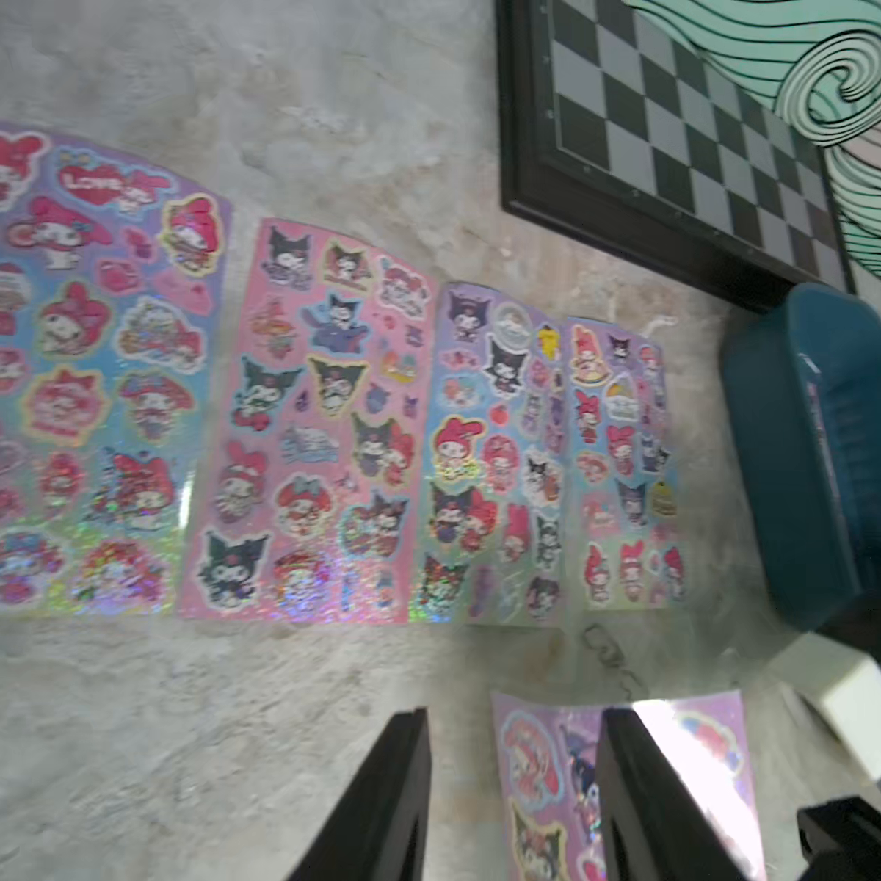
Moving straight along its axis, the tool tip reaches the level of the purple sticker sheet seen at (32, 445) after 3.6 in.
Laterally, the purple sticker sheet seen at (32, 445) lies away from the gripper tips by 6.6 in to the left.
